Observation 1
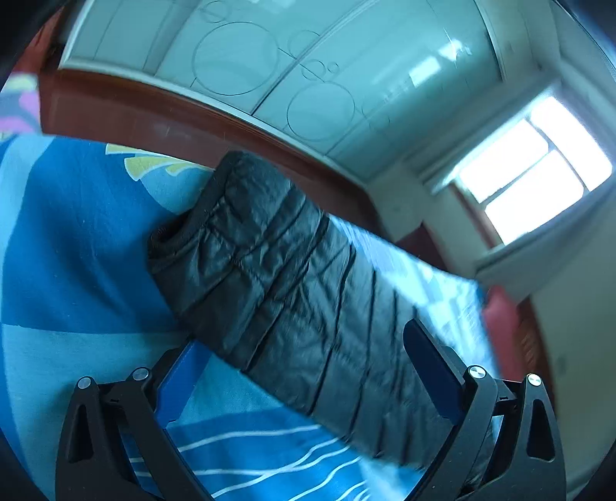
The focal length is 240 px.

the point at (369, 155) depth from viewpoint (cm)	193
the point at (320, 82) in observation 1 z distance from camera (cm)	121
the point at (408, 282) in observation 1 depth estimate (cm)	32
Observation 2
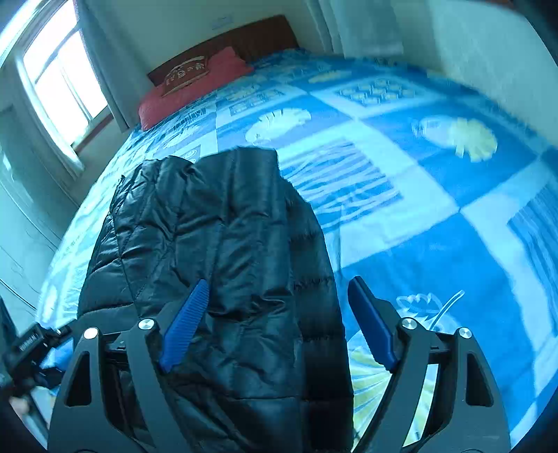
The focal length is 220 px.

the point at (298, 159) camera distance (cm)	28
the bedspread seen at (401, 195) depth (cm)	19
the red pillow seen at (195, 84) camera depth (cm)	104
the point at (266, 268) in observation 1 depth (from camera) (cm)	14
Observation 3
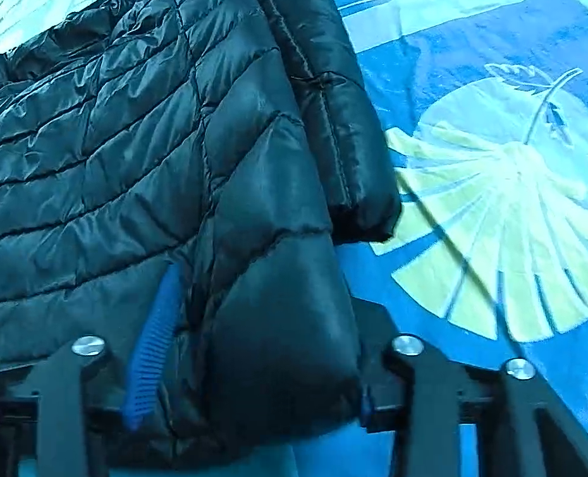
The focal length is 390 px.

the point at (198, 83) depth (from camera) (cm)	16
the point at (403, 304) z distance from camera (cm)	15
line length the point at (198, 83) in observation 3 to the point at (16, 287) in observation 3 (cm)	13
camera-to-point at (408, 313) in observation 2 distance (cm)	13
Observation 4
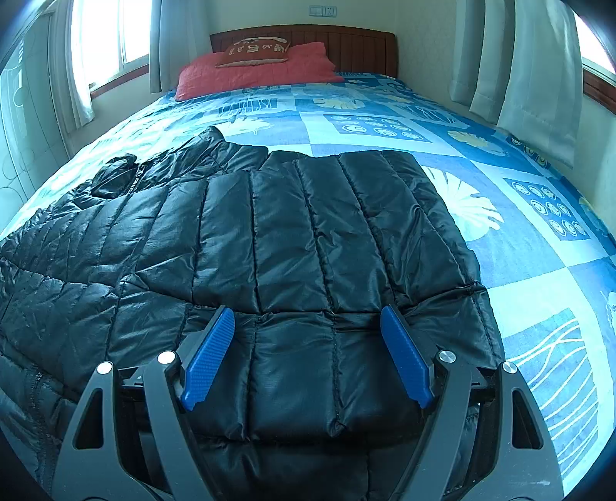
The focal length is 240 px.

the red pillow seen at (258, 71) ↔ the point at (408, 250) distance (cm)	110
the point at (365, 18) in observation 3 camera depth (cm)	21
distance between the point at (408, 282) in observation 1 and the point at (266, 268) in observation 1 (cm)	25
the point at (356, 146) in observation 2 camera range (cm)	26
